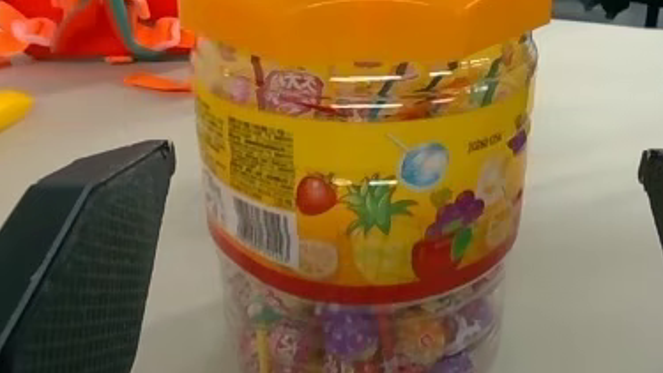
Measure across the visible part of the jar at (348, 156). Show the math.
Actual size ≈ 11.6 cm
Edges: (200, 156), (527, 156)
Size in the image = 527 − 200 = 327 px
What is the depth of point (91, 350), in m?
0.071
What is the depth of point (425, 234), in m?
0.231
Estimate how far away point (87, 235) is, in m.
0.071
